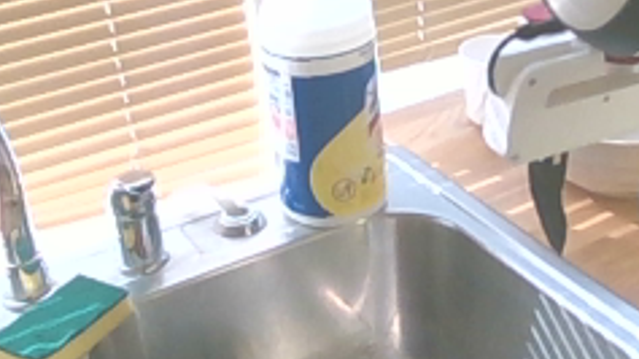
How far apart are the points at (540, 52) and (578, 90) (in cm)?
4.4
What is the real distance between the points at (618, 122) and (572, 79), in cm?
5.7
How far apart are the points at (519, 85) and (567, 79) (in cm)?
3.9
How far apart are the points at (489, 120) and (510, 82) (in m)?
0.041
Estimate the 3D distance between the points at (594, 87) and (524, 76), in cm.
6.1
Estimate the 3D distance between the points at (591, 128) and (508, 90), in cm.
7.8
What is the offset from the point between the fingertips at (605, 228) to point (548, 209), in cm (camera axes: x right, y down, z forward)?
-4.9, -2.0, -3.6
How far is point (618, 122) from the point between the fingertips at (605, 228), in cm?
10.8
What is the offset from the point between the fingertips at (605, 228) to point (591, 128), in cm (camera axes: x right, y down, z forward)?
-2.5, -8.1, -7.5
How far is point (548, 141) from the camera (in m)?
0.732
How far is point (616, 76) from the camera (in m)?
0.734
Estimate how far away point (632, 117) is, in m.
0.753
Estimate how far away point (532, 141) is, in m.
0.726
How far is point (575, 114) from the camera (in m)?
0.731
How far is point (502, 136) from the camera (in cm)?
71.8
